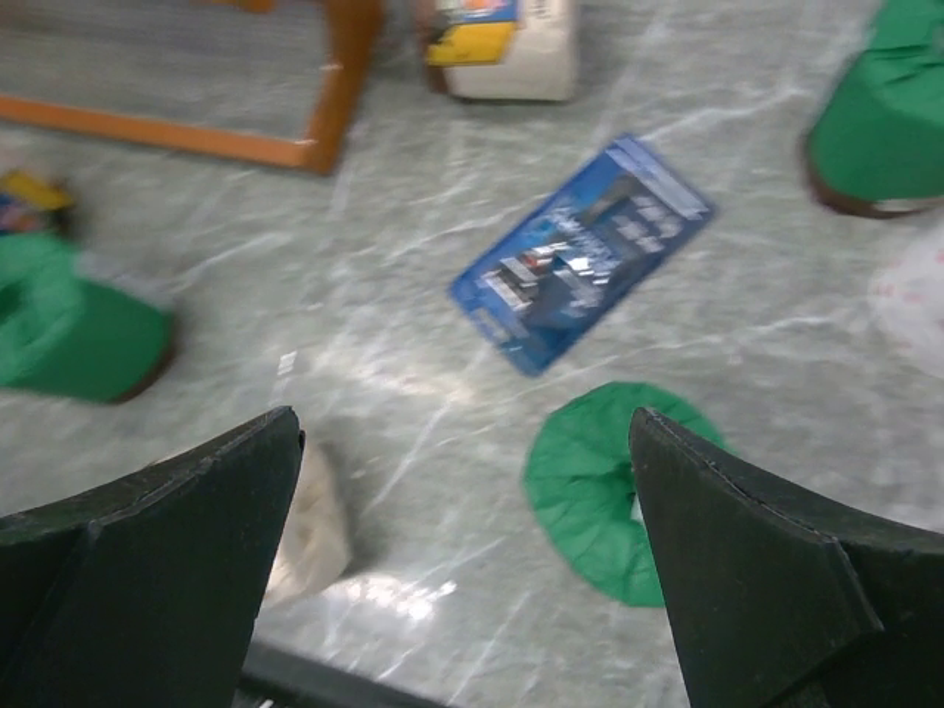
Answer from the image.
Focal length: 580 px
Operator: If you reflected this image in a mirror held along its bottom edge, would the reflection show the green roll near 86,339 to the right or left of the blue packet near 546,283?
Robot: Left.
Operator: Splitting the image down the middle and listing items per half, on which half's list, right or left, does the green roll near 86,339 appear?
Robot: Left.
